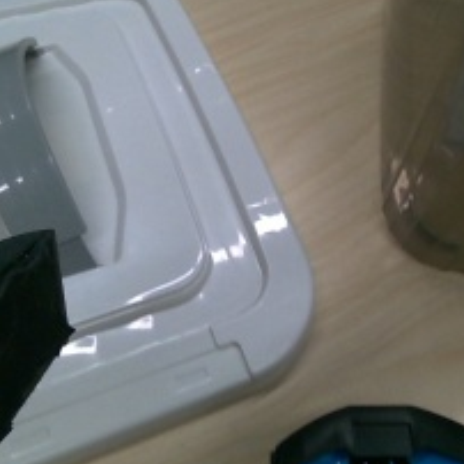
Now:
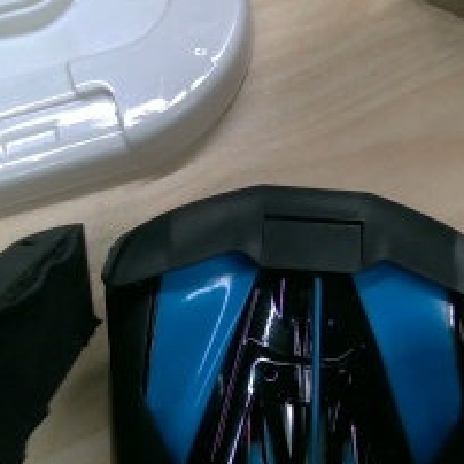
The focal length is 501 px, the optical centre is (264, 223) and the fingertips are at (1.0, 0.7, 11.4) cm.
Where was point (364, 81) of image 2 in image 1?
[387, 317]
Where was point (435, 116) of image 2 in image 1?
[436, 336]
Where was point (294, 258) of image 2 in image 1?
[372, 449]
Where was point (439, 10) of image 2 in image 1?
[429, 266]
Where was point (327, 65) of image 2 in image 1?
[363, 308]
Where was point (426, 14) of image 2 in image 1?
[420, 268]
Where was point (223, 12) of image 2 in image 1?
[301, 286]
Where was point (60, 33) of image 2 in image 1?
[199, 305]
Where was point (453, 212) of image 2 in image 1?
[459, 402]
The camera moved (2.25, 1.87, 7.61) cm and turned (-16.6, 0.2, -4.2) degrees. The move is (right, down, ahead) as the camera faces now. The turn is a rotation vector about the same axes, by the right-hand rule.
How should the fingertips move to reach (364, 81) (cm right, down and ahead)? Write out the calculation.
In image 1: (387, 317)
Lens distortion: small
With the camera's turn undone = (387, 317) rotated by (16.6, -0.2, 4.2) degrees = (382, 179)
Disparity in y = 179 - 81 = 98 px
Pixels from centre = 179 - 223 = -44 px
Depth = (focal length * move down - pixels from centre * move ahead) / disparity = (501 * 1.87 - (-44) * 7.61) / 98 = (936.87 - (-334.84)) / 98 = 1271.71 / 98 = 13.0 cm
Right of the camera = (x - centre x) * depth / focal length = (364 - 264) * 13.0 / 501 = 2.6 cm
Down from the camera = (y - centre y) * depth / focal length = (81 - 223) * 13.0 / 501 = -3.7 cm
Offset = (right, down, depth) - fingertips = (2.6, -3.7, 13.0) - (1.0, 0.7, 11.4) = (1.6, -4.4, 1.6) cm
Between the fingers? no
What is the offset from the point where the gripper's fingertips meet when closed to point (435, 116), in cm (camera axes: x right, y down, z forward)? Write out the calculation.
In image 1: (436, 336)
Lens distortion: small
With the camera's turn undone = (436, 336) rotated by (16.6, -0.2, 4.2) degrees = (426, 201)
Disparity in y = 201 - 116 = 85 px
Pixels from centre = 201 - 223 = -22 px
Depth = (focal length * move down - pixels from centre * move ahead) / disparity = (501 * 1.87 - (-22) * 7.61) / 85 = (936.87 - (-167.42)) / 85 = 1104.29 / 85 = 13.0 cm
Right of the camera = (x - centre x) * depth / focal length = (435 - 264) * 13.0 / 501 = 4.4 cm
Down from the camera = (y - centre y) * depth / focal length = (116 - 223) * 13.0 / 501 = -2.8 cm
Offset = (right, down, depth) - fingertips = (4.4, -2.8, 13.0) - (1.0, 0.7, 11.4) = (3.4, -3.5, 1.6) cm
Between the fingers? no
